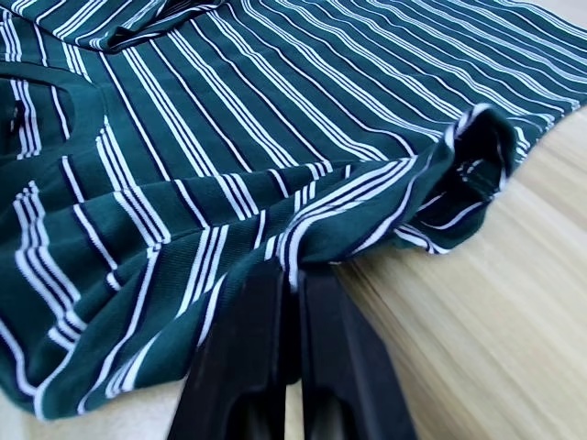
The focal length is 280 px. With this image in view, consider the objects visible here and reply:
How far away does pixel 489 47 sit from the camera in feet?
0.70

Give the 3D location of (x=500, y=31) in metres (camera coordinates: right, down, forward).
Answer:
(0.171, -0.171, 0.228)

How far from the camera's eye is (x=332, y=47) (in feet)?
0.70

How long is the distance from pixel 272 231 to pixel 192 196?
4.2 cm

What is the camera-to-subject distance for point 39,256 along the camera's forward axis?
106 millimetres

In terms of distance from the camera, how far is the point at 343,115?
172mm

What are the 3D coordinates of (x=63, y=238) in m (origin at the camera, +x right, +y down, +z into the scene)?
(-0.094, 0.001, 0.113)

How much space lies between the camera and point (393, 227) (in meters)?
0.10

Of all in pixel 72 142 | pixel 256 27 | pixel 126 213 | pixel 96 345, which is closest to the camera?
pixel 96 345

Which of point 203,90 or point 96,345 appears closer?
point 96,345

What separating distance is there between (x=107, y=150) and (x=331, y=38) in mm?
186

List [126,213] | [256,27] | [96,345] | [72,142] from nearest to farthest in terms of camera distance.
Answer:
[96,345] → [126,213] → [72,142] → [256,27]

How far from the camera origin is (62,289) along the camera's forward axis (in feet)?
0.34

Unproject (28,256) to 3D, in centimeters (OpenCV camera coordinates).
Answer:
(-10.2, 0.7, 10.7)

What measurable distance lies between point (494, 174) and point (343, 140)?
0.08 m

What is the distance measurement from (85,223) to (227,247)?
6.2 centimetres

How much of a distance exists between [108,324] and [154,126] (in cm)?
11.9

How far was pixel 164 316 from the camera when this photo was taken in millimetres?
102

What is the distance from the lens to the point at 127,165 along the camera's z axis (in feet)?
0.49

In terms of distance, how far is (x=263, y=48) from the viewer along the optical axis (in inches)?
8.48

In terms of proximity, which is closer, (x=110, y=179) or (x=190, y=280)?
(x=190, y=280)

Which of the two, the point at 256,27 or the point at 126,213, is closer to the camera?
the point at 126,213

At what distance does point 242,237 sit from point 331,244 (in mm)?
41
